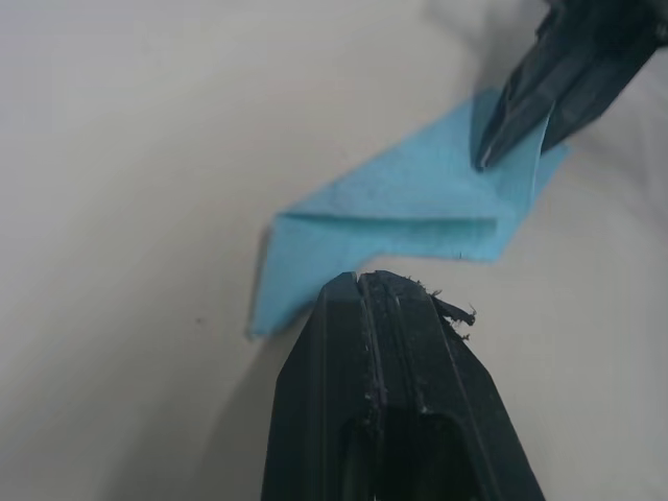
### I want to know how far the spot at <305, 240> is from the camera. I need it in centimetres. A rough figure will do. Spell it out.
Eleven centimetres.

### So which is further, the spot at <361, 294> or the spot at <332, 241>?
The spot at <332, 241>.

### am i right that the spot at <318, 262> is further from camera than the spot at <422, 342>
Yep.

